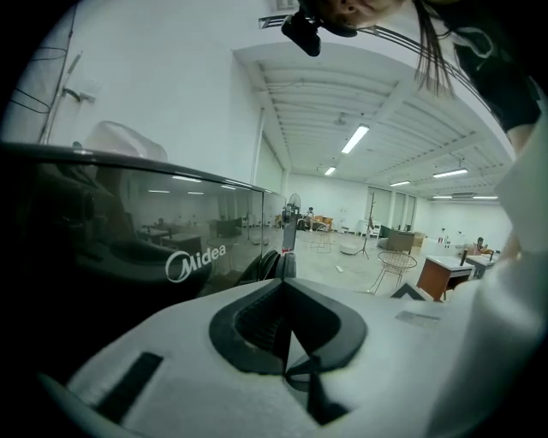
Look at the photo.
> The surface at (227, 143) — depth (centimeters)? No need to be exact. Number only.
117
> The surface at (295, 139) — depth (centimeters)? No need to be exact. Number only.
310
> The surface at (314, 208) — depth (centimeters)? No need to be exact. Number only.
511
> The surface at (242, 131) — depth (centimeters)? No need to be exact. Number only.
142
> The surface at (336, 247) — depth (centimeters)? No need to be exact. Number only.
341
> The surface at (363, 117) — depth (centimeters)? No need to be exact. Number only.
172
